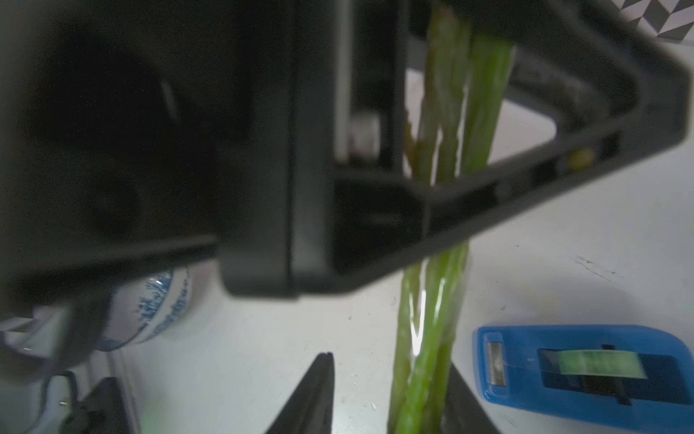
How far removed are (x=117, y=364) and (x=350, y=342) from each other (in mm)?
348

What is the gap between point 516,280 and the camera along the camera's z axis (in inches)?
8.25

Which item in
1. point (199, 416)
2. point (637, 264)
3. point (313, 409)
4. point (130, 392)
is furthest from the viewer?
point (130, 392)

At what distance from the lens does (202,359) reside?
28.2cm

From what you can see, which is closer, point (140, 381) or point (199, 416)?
point (199, 416)

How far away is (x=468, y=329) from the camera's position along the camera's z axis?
204mm

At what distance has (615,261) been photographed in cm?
19.6

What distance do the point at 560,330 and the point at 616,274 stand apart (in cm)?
8.5

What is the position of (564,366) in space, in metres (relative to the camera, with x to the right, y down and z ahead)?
(0.131, 0.084, 0.149)

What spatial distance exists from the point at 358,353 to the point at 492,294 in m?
0.127

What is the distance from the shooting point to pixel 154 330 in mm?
295

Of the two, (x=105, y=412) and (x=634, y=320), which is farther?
(x=105, y=412)

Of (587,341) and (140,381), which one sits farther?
(140,381)

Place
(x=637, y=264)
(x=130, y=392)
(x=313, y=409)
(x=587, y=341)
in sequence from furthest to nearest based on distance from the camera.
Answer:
(x=130, y=392), (x=637, y=264), (x=587, y=341), (x=313, y=409)

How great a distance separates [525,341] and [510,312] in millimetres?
37

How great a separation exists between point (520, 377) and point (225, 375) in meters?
0.275

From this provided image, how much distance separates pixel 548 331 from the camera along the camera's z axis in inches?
6.36

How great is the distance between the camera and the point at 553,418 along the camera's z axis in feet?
0.550

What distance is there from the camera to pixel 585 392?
140 mm

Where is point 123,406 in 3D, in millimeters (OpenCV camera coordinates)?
(-280, 214, 298)

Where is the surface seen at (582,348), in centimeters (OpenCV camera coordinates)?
(14.6, 7.5, 15.2)

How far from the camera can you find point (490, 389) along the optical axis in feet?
0.547

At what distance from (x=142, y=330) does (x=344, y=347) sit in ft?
0.829
